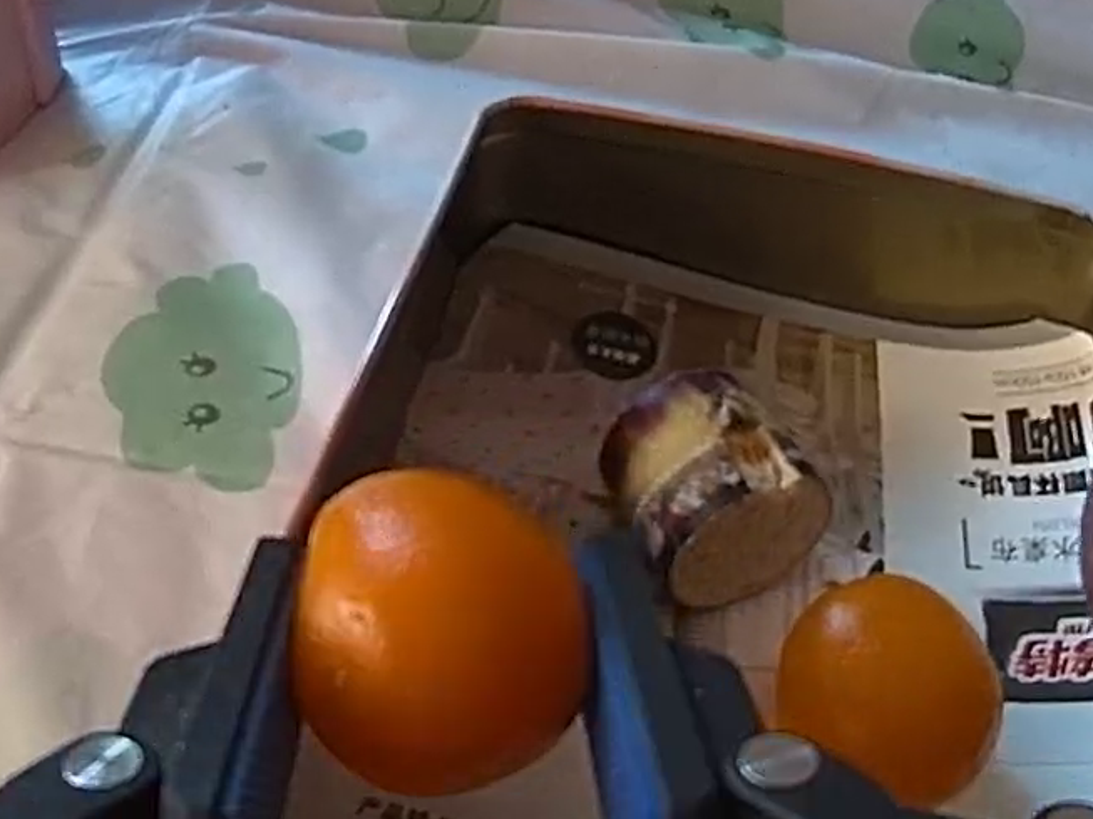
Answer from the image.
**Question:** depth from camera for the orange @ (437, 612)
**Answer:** around 9.9 cm

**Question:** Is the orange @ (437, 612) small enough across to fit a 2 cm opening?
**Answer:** no

